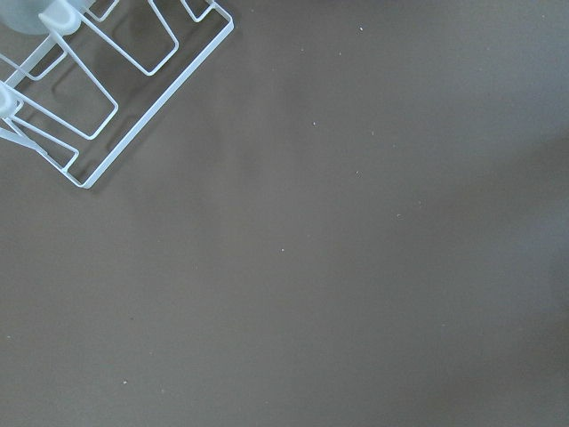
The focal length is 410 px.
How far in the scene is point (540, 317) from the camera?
414 mm

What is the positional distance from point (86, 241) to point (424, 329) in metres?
0.349

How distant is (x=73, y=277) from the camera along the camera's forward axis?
412mm

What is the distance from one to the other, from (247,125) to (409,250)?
0.207 metres

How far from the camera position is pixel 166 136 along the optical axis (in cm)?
42.0

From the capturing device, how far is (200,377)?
1.340 feet

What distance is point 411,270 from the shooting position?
1.364 feet

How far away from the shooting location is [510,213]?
41.9 centimetres

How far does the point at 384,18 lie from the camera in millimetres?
429

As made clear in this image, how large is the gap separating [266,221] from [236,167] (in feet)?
0.204

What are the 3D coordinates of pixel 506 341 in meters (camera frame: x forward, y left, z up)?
(0.413, -0.221, -0.125)

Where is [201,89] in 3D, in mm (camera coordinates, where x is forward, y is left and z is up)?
(423, 85, 129)

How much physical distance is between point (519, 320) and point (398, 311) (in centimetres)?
12.2

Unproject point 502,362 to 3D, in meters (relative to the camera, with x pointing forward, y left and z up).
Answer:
(0.412, -0.217, -0.146)

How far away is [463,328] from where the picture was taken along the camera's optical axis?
1.355ft

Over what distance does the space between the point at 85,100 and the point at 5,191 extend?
0.123 m

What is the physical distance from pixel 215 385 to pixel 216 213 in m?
0.171

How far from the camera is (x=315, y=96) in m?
0.424
